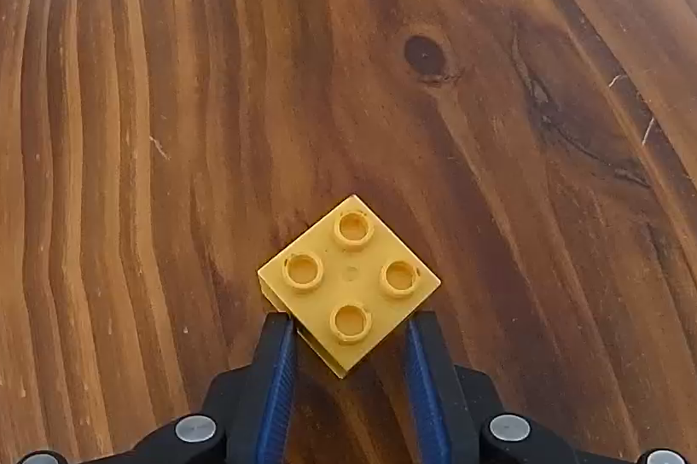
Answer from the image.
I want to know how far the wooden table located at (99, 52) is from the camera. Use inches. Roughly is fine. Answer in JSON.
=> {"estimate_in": 7}
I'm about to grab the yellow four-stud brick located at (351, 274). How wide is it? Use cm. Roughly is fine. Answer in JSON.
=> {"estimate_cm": 3}
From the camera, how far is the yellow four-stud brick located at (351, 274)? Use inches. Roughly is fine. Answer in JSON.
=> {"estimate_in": 5}
